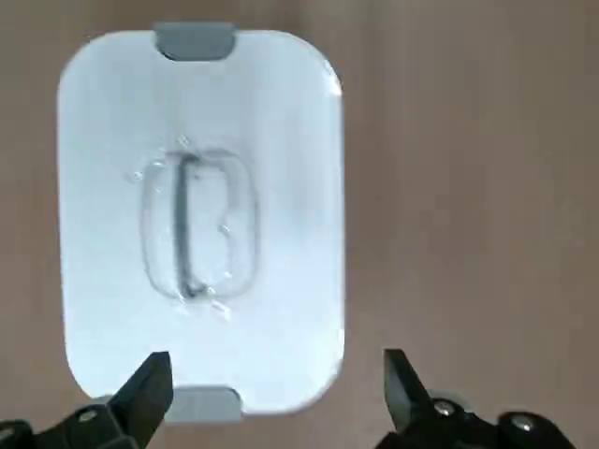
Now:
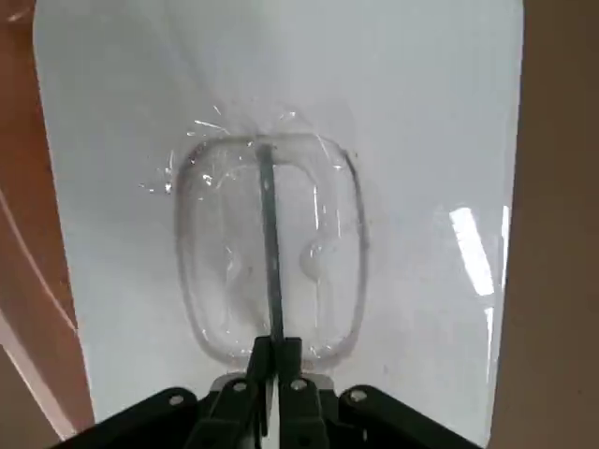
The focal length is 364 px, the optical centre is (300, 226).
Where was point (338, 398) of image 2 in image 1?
on the gripper
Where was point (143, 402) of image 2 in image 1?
on the gripper
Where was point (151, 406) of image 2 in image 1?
on the gripper
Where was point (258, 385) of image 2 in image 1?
on the gripper
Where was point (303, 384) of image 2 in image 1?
on the gripper
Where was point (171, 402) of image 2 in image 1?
on the gripper
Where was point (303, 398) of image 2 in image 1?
on the gripper
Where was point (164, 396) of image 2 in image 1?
on the gripper
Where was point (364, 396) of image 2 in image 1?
on the gripper
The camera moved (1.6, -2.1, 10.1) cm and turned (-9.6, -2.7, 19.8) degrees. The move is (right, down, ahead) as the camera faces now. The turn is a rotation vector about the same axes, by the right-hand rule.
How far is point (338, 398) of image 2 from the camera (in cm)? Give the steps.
In image 1: it moves with the camera, so can't triangulate
Estimated depth ≈ 10.8 cm
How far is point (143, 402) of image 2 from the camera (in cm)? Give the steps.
In image 1: it moves with the camera, so can't triangulate
Estimated depth ≈ 10.1 cm
